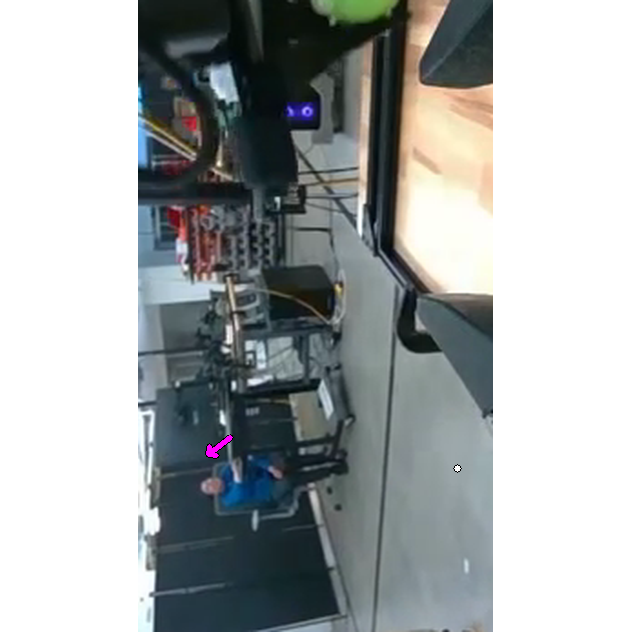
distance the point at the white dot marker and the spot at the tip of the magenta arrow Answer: 2.78 m
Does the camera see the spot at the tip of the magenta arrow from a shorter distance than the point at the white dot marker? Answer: no
